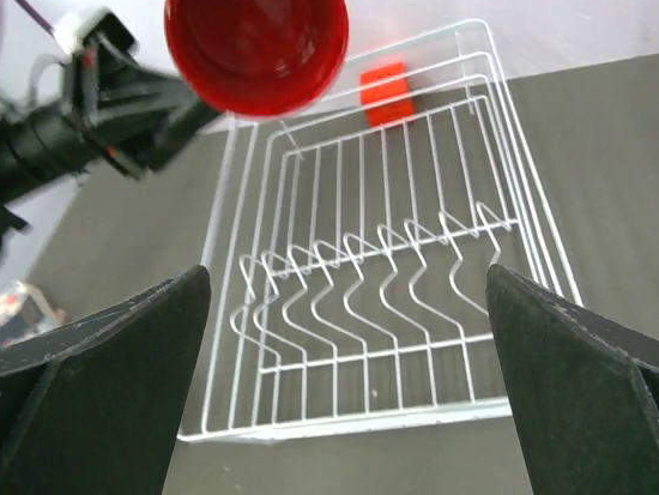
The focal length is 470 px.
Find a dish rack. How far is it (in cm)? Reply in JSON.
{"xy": [361, 234], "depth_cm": 52.9}
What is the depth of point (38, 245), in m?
0.811
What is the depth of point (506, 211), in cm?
48.1
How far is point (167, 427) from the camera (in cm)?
11.4
